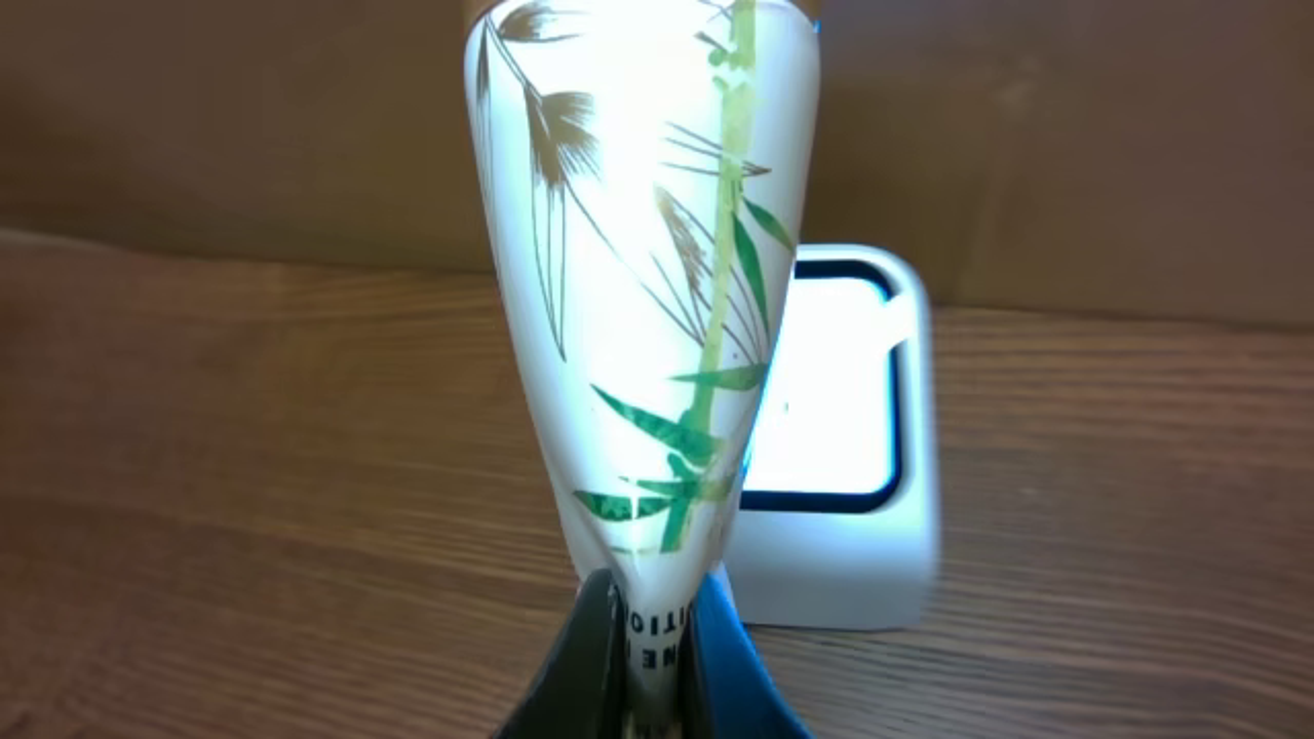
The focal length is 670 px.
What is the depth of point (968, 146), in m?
0.26
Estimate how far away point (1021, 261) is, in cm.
30.3
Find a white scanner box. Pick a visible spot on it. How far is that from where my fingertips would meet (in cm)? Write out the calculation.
Where the fingertips would meet: at (649, 611), depth ≈ 9.5 cm
White scanner box: at (832, 434), depth ≈ 21.8 cm
Ahead = object depth - fingertip depth = 21.8 - 9.5 = 12.3 cm
Right of the fingertips ≈ 5.9 cm
Down from the fingertips ≈ -1.3 cm
Total distance = √(ahead² + right² + down²) = √(12.3² + 5.9² + (-1.3)²) = 13.7 cm
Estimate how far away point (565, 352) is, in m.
0.07
